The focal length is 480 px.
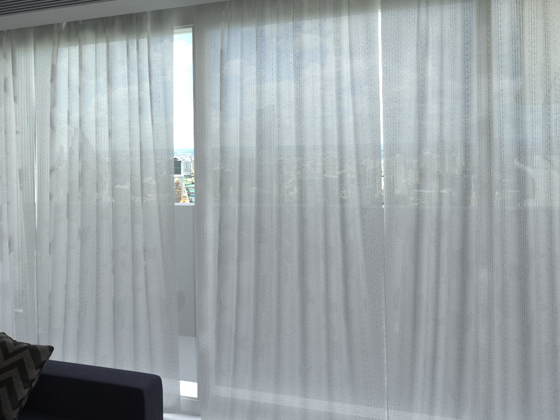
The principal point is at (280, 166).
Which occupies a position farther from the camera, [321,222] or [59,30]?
[59,30]

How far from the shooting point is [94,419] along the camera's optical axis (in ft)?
8.06

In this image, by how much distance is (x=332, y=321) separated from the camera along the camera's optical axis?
8.79ft

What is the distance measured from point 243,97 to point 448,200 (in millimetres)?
1280

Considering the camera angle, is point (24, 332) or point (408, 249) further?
point (24, 332)

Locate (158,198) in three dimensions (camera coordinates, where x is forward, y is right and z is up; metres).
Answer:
(3.06, -0.77, -0.20)

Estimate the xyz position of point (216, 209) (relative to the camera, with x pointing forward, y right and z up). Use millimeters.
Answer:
(2947, -385, -261)

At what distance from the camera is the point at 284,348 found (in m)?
2.77

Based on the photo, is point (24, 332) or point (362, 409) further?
point (24, 332)

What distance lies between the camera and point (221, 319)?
2858 mm

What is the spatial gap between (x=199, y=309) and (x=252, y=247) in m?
0.51

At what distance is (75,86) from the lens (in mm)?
3311

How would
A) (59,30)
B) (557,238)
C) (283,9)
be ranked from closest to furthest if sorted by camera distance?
(557,238), (283,9), (59,30)

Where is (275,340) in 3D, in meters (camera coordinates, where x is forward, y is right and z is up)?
(2.78, -0.02, -1.00)

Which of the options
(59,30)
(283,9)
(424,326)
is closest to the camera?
(424,326)

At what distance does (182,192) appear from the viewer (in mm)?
3150

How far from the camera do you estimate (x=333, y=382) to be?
267cm

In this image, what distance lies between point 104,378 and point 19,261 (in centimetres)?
142

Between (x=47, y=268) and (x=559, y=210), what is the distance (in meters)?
3.21

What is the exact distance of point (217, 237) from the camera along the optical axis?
2941mm

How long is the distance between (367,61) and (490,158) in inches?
31.8

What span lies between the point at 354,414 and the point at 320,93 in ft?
5.80

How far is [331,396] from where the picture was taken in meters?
2.67
